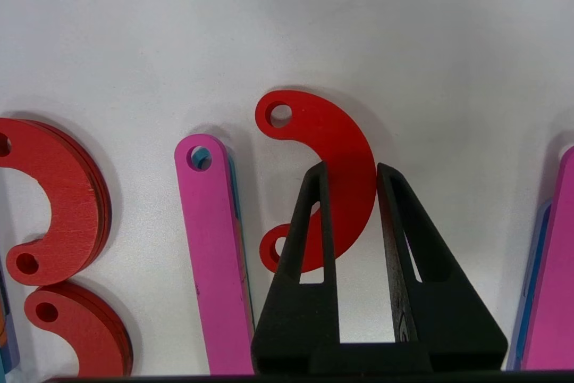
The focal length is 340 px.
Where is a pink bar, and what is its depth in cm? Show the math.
Location: (219, 275)
Opposite edges: (191, 259), (239, 251)
Span in the image = sqrt((239 - 191)^2 + (259 - 251)^2) = 49 px
Real span ≈ 2.1 cm
Depth = focal length * real span / span in the image = 340 * 2.1 / 49 = 14.6 cm
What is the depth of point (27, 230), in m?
0.15
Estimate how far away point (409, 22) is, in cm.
12.8
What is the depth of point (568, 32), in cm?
12.6
